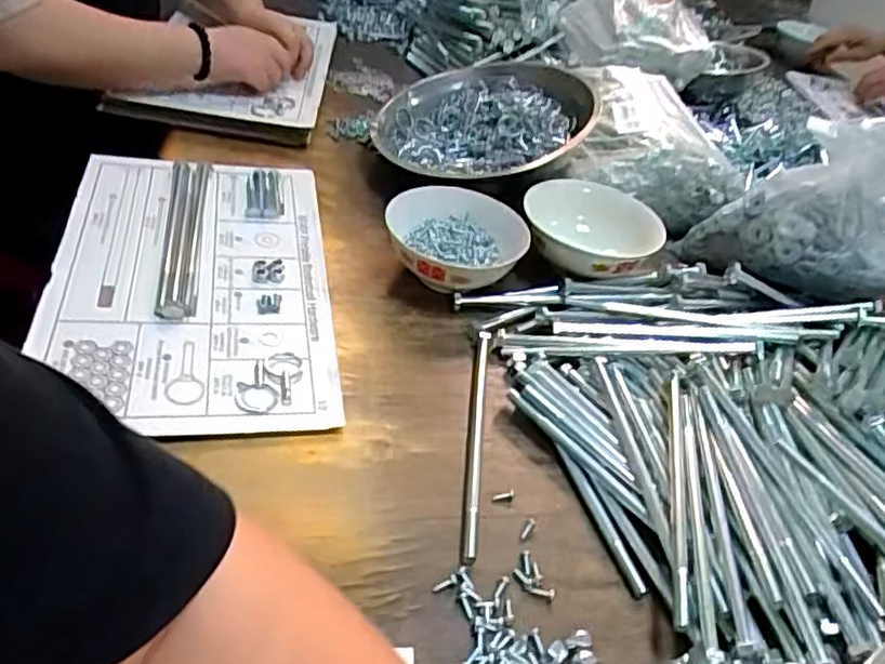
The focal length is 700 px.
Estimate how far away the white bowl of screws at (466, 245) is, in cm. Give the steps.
Endpoints: (389, 237), (530, 237)
Real size: about 13.4 cm
Size in pixels = 530 - 389 = 141 px
Depth = focal length * real size / size in pixels = 700 * 13.4 / 141 = 66.5 cm
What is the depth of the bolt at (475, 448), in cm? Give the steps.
Endpoints: (482, 331), (466, 565)
Real size: about 17.6 cm
Size in pixels = sqrt((482 - 466)^2 + (565 - 331)^2) = 235 px
Depth = focal length * real size / size in pixels = 700 * 17.6 / 235 = 52.4 cm
